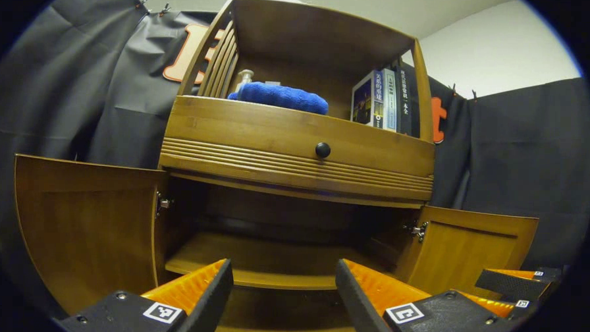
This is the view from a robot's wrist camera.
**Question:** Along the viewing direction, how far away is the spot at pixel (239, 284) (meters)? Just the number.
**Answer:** 0.333

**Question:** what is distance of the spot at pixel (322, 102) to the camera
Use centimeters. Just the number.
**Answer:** 39.0

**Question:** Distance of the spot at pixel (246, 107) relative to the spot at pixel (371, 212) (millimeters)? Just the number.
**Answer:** 492

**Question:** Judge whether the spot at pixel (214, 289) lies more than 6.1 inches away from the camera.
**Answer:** no

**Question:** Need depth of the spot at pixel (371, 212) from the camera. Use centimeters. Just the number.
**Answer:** 59.8

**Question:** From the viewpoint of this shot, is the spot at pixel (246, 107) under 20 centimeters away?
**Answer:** no

